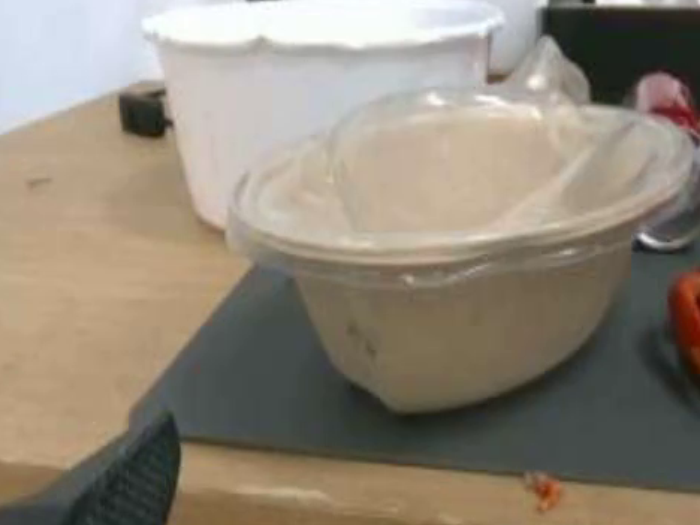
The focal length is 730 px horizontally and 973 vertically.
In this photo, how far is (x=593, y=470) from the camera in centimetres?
24.2

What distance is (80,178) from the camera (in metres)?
0.589

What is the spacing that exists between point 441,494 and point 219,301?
18.4 cm

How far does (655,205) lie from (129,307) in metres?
0.262

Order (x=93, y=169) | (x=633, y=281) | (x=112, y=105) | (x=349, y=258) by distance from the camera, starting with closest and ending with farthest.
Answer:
(x=349, y=258) → (x=633, y=281) → (x=93, y=169) → (x=112, y=105)

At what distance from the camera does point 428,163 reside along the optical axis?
0.322 metres

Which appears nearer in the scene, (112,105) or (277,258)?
(277,258)

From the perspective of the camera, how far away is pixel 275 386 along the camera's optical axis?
0.993 ft

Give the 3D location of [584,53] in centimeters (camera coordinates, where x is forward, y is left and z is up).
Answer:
(70.0, -22.7, 15.1)

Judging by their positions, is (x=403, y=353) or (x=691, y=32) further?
(x=691, y=32)

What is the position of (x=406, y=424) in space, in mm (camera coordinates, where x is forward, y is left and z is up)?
(273, -22, -46)

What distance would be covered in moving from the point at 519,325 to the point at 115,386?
0.175 metres

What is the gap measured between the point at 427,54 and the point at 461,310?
6.89 inches

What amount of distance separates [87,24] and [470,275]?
850mm

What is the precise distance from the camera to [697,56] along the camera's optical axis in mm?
684

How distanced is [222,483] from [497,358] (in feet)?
0.341

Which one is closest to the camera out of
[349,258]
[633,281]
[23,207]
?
[349,258]

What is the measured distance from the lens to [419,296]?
23.8 centimetres

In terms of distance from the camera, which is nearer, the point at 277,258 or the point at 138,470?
the point at 138,470

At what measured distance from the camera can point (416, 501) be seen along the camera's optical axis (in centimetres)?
23.9

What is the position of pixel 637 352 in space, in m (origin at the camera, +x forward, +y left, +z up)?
(0.303, -0.124, -0.029)

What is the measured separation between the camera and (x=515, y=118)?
13.26 inches

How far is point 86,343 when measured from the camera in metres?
0.357
